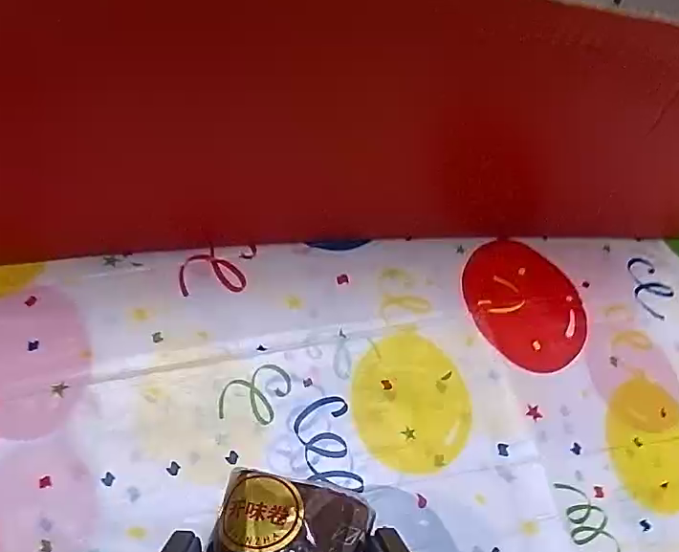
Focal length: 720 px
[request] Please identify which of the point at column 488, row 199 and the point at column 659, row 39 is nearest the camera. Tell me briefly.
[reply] It's the point at column 659, row 39.
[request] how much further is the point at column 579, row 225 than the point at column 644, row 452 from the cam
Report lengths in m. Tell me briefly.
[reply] The point at column 579, row 225 is 0.042 metres farther back.
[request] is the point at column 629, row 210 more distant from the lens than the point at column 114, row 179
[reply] yes
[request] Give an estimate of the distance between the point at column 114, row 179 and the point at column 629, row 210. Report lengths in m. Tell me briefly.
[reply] About 0.179 metres.
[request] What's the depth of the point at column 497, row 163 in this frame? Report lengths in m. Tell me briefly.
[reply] It's roughly 0.217 metres from the lens.
